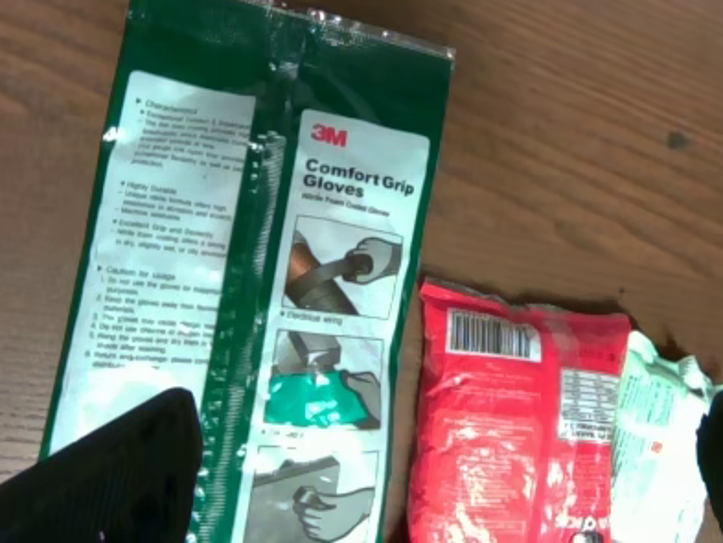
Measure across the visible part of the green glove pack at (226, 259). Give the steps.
Physical size ≈ 13.2 cm
Edge pixels: (87, 233), (408, 294)
Size in pixels = √((408 - 87)² + (294 - 233)²) = 327 px
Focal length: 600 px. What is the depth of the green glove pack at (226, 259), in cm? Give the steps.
Distance from the camera = focal length · physical size / size in pixels = 600 · 13.2 / 327 = 24.2 cm
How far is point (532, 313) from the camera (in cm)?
28.7
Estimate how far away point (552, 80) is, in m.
0.324
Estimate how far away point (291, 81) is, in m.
0.258
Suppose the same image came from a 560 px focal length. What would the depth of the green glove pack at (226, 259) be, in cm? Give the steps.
Distance from the camera = focal length · physical size / size in pixels = 560 · 13.2 / 327 = 22.6 cm
